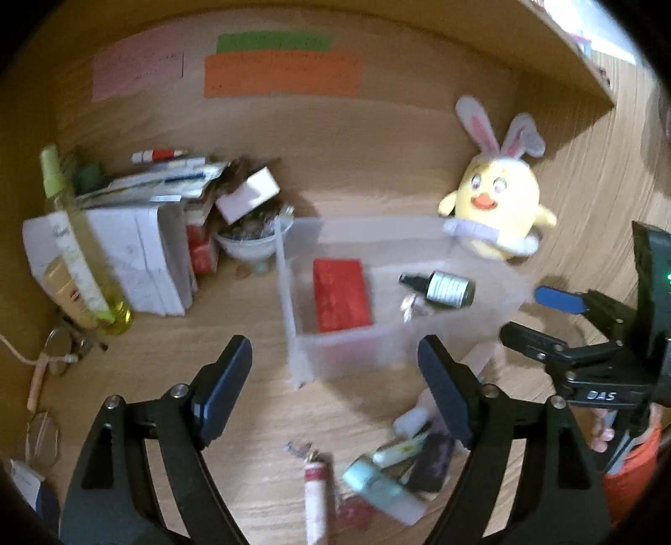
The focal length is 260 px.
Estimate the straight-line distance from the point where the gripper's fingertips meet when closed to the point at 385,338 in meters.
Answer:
0.071

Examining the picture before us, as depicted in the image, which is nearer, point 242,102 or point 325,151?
point 242,102

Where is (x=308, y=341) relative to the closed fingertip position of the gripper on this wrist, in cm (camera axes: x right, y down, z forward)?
(-1.7, 1.2, 3.5)

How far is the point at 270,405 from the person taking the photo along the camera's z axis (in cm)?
19.7

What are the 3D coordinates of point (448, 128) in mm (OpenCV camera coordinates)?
(194, -243, 360)

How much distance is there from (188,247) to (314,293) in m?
0.154

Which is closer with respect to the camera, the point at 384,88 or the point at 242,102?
the point at 242,102

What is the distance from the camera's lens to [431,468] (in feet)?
0.415

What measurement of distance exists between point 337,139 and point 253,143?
0.120 m

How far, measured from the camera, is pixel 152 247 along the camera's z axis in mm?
191

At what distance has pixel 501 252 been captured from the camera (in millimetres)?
343

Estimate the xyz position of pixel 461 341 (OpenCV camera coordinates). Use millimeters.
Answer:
(136, 76, 247)

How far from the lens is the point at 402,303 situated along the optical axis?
287 millimetres

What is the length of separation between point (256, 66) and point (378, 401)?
405 millimetres

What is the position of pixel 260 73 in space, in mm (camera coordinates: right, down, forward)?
(-95, -253, 249)

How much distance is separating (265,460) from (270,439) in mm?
20

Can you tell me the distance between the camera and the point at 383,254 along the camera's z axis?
348 mm

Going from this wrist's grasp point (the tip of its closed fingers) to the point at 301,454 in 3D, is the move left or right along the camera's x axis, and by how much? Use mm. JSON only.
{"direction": "left", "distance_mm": 26}

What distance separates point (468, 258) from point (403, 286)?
4.13 inches

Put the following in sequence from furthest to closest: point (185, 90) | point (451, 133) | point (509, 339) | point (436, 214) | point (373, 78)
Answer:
point (436, 214) > point (451, 133) > point (373, 78) > point (185, 90) > point (509, 339)

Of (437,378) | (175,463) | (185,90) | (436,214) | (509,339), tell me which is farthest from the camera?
(436,214)

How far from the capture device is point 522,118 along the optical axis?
1.018 feet

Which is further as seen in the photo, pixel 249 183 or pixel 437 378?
pixel 249 183

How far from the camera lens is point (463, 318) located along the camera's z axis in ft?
0.676

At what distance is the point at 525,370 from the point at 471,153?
0.382 m

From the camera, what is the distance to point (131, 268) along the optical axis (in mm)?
204

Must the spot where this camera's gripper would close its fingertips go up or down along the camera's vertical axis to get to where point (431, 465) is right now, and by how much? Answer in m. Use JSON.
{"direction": "down", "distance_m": 0.098}
